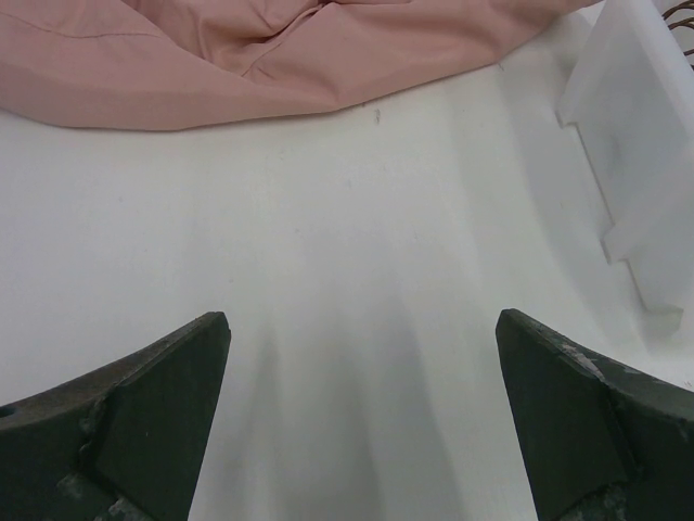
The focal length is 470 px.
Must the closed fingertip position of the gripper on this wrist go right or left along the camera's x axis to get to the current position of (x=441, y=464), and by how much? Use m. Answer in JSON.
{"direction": "right", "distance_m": 0.031}

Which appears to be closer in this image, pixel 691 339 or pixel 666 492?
pixel 666 492

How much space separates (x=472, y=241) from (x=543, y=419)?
0.417ft

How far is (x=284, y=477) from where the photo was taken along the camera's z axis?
178 millimetres

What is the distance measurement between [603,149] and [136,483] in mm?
245

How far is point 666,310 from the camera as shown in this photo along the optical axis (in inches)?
7.75

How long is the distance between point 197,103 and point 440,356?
0.180 m

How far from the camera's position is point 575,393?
93 millimetres

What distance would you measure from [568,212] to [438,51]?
0.119 metres

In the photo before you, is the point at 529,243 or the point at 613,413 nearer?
the point at 613,413

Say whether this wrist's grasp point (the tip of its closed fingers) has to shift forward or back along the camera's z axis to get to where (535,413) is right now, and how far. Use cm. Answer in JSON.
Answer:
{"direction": "back", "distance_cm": 3.4}

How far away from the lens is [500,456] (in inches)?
7.03

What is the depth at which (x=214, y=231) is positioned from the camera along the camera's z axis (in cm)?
23.3

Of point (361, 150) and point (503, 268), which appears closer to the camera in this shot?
point (503, 268)

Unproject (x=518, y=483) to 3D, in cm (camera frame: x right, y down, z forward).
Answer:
(6.5, 8.5, 17.4)

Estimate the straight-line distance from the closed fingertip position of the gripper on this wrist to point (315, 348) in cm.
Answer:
5.9

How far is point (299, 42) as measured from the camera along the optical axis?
0.258m

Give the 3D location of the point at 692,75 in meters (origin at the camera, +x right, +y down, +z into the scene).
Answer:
(0.131, -0.070, 0.170)

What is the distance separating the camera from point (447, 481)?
0.175m

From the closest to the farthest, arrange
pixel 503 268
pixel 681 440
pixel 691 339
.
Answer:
pixel 681 440
pixel 691 339
pixel 503 268

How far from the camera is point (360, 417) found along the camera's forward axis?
0.188 meters

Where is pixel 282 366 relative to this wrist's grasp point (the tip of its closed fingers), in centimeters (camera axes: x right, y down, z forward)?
(-3.2, 2.5, 5.0)

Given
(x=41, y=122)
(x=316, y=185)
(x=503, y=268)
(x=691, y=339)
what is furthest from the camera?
(x=41, y=122)

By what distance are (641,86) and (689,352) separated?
0.117 m

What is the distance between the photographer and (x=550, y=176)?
0.245 metres

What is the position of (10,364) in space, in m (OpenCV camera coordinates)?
(-0.141, 0.043, 0.202)

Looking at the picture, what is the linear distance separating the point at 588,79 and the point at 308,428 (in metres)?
0.218
